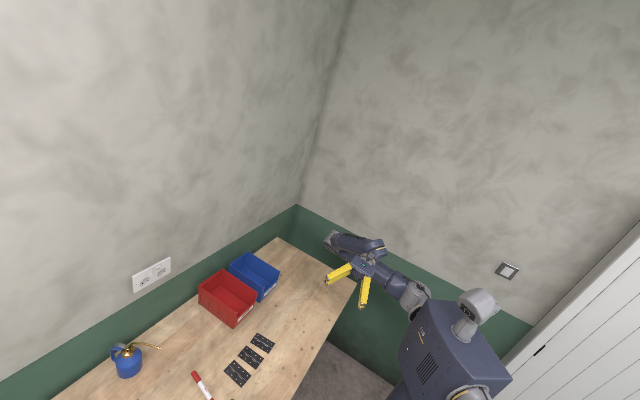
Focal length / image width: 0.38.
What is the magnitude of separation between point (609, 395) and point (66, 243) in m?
2.387

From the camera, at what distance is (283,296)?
1441 millimetres

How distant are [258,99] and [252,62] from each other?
0.496ft

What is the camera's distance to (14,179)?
55.2 centimetres

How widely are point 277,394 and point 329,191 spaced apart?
1.160 metres

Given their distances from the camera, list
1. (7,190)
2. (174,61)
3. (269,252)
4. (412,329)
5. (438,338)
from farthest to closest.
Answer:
(269,252) → (412,329) → (438,338) → (174,61) → (7,190)

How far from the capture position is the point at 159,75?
715 mm

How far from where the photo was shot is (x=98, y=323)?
34.96 inches

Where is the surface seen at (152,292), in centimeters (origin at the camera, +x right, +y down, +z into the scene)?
(-67.4, 37.2, 104.8)

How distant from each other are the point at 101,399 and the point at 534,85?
2084 millimetres

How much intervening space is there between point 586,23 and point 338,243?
4.402 feet

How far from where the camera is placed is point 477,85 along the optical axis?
1257mm

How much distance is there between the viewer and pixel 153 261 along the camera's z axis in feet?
3.235

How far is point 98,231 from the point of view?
29.73 inches

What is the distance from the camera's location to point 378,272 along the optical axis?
47.39 inches

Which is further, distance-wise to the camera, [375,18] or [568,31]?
[375,18]

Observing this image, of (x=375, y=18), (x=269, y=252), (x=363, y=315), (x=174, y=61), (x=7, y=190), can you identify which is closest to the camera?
(x=7, y=190)

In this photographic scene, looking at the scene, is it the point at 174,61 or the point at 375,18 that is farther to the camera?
the point at 375,18

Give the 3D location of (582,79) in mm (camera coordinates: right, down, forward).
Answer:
(1100, -505, 1091)

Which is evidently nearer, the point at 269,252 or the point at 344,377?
the point at 269,252

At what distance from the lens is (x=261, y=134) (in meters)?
1.227

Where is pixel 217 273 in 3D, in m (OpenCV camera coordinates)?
(-0.515, 0.369, 1.309)

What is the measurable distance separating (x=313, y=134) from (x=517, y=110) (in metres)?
1.085
